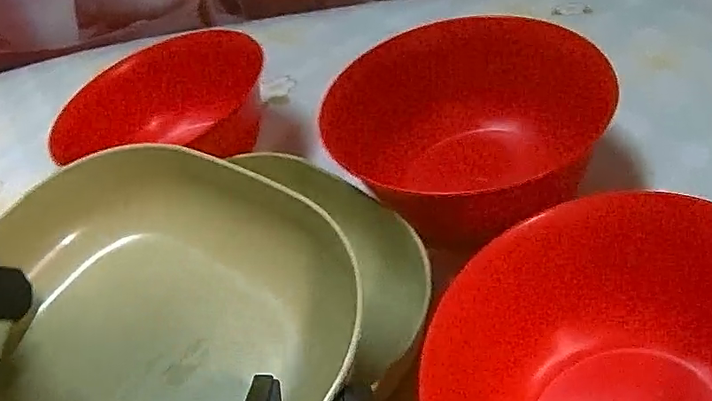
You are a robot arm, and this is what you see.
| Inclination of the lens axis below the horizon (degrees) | 40 |
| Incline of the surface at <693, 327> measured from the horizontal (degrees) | 61 |
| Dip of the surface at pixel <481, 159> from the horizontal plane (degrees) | 6 |
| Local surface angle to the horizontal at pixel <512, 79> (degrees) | 62 |
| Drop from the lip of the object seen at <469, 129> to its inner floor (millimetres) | 45 |
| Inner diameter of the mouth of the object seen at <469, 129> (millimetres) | 111 |
